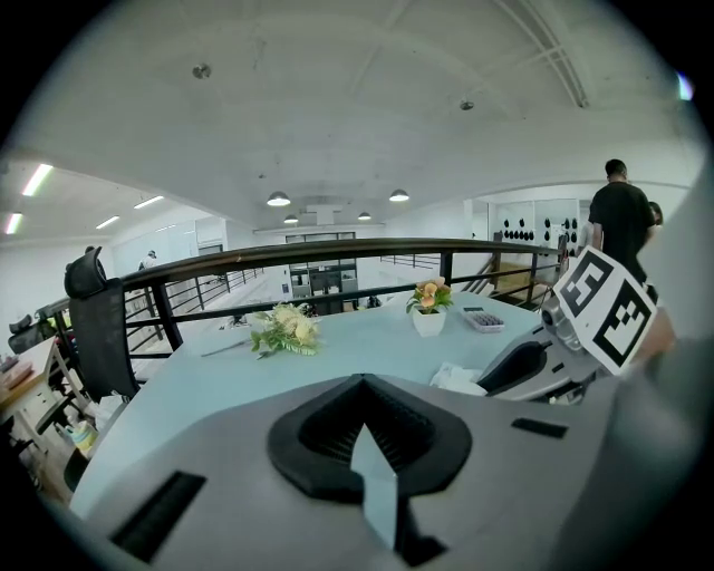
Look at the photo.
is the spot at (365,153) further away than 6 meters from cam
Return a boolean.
False
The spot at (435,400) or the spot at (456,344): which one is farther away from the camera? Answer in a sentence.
In this photo, of the spot at (435,400) and the spot at (456,344), the more distant one is the spot at (456,344).
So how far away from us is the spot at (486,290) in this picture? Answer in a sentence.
The depth of the spot at (486,290) is 3.07 meters.
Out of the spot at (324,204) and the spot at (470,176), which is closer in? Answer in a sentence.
In the depth comparison of the spot at (324,204) and the spot at (470,176), the closer one is the spot at (470,176).
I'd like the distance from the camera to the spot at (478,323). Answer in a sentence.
Relative to the camera, the spot at (478,323) sits at a depth of 0.40 meters.
